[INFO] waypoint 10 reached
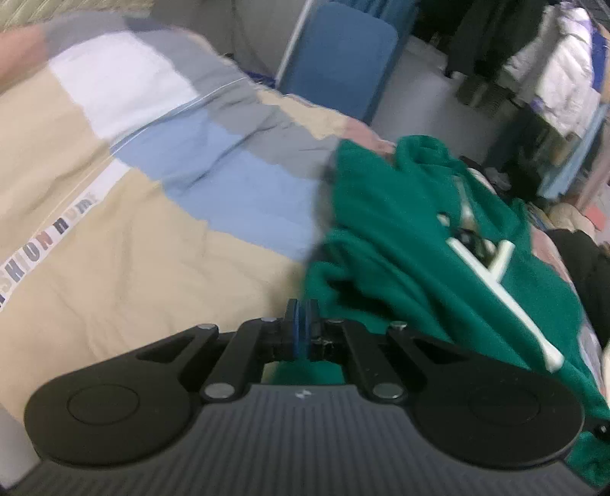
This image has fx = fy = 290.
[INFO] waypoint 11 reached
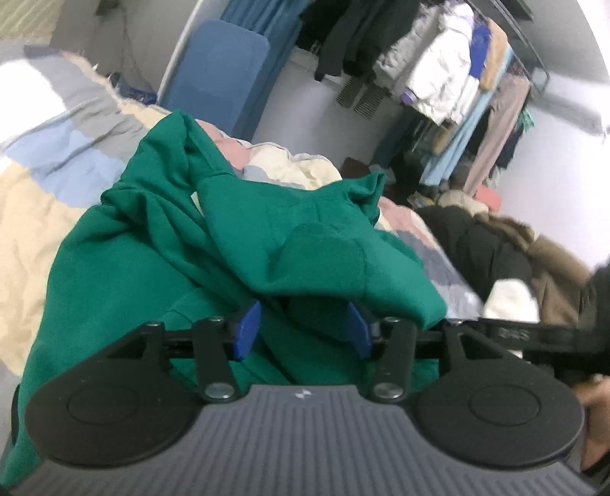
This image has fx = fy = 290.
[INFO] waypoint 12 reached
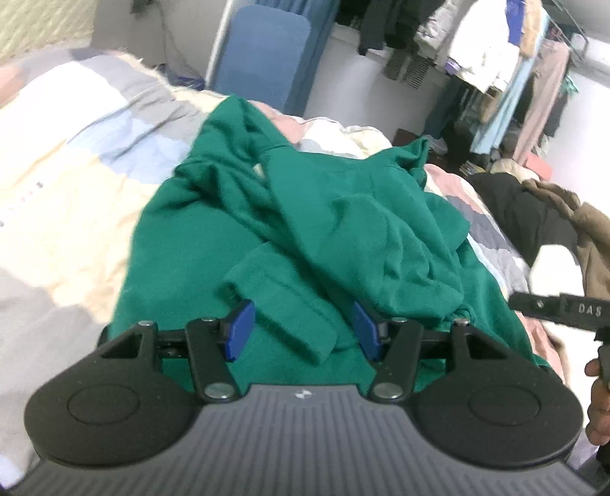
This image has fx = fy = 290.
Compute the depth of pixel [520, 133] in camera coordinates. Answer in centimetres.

Around 132.3 cm

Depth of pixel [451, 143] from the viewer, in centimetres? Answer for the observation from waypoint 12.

Around 185.4 cm

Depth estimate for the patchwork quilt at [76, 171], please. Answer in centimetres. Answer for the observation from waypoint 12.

Around 29.0 cm

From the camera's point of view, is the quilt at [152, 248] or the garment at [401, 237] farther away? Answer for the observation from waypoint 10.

The garment

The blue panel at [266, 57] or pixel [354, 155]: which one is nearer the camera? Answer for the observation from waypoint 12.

Pixel [354, 155]

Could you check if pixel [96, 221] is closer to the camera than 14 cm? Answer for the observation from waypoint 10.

Nope

